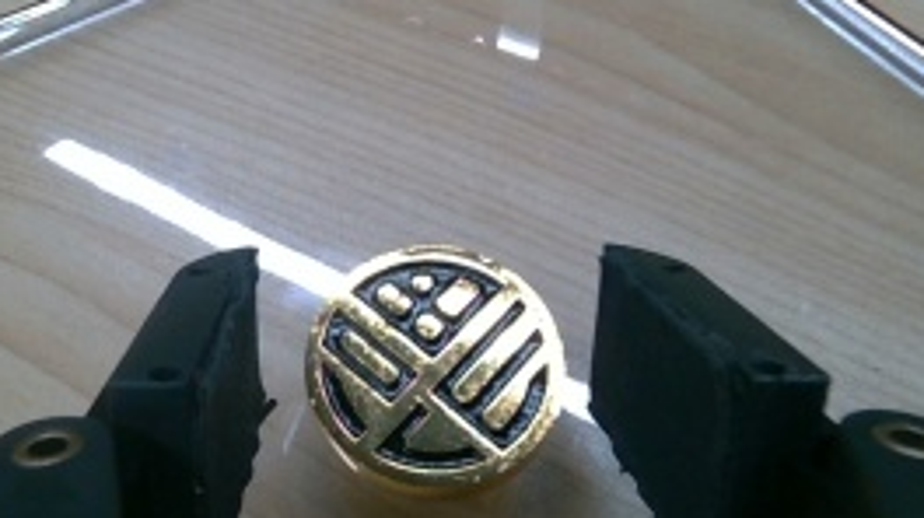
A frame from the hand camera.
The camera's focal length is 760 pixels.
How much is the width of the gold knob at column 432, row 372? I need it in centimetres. 3 cm.
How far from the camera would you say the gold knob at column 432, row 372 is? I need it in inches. 4 in.
